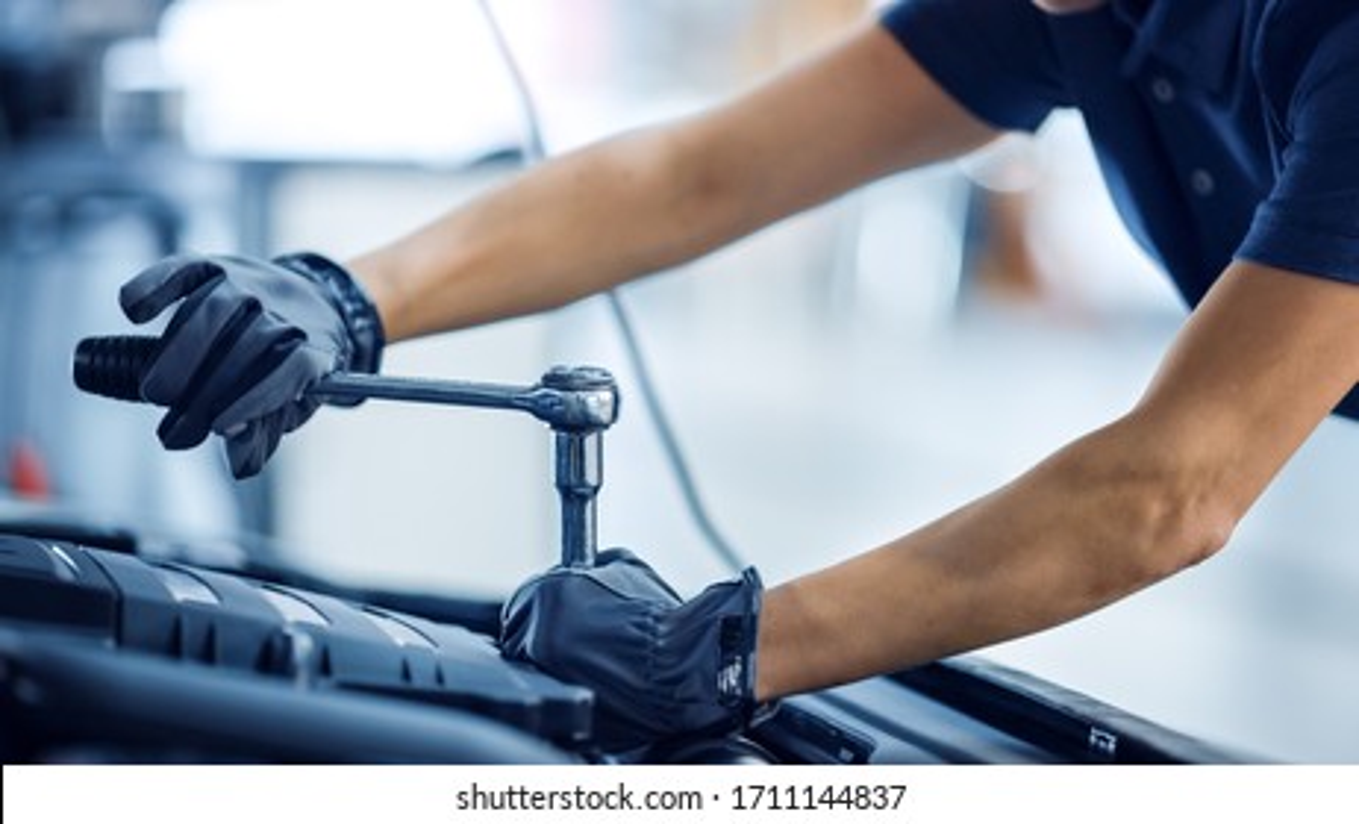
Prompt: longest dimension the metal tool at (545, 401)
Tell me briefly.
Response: Roughly 25 centimeters at its longest.

